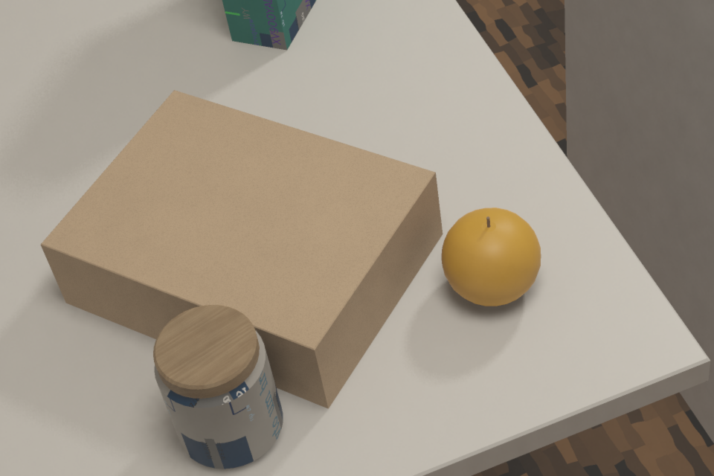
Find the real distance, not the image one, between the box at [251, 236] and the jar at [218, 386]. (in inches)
6.5
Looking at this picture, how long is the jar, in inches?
4.9
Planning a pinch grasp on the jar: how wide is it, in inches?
3.1
